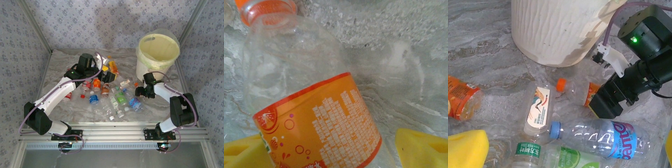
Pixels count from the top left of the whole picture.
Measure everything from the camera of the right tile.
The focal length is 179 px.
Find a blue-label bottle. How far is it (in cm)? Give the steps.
Pixel: (608, 136)
Opposite edges: (599, 155), (604, 120)
Apparent size = sqrt((604 - 599)^2 + (155 - 120)^2) = 35 px
Physical size: about 6.7 cm
Distance from the camera = focal length * physical size / apparent size = 179 * 6.7 / 35 = 34.3 cm
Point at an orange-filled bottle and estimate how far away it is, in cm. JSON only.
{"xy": [449, 95], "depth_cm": 27.6}
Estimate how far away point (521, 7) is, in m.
0.34
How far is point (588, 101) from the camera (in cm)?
39.8
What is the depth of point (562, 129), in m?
0.33
